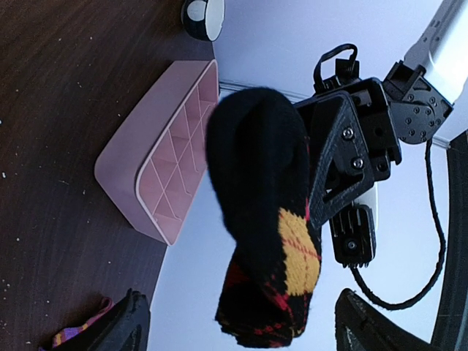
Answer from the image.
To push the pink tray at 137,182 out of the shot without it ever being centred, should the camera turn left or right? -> right
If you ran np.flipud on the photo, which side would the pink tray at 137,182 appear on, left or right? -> left
